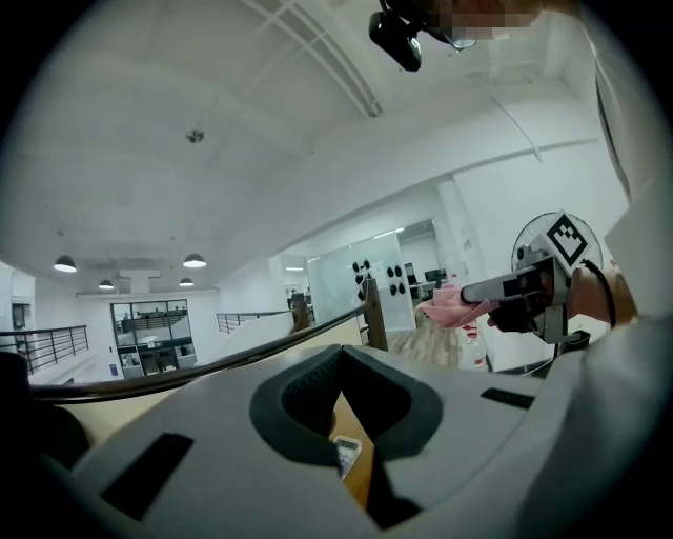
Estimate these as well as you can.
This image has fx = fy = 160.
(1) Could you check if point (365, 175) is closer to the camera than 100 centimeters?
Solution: no
